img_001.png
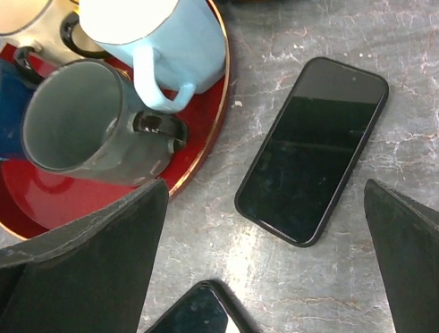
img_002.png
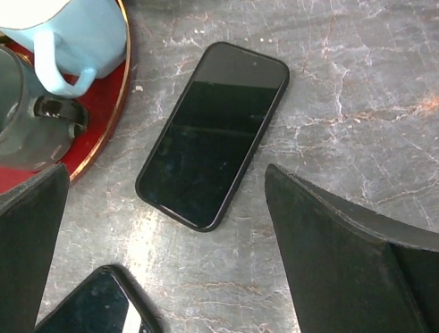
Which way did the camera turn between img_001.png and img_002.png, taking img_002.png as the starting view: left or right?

left

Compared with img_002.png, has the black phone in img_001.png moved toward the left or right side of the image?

right

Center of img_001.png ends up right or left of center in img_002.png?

left

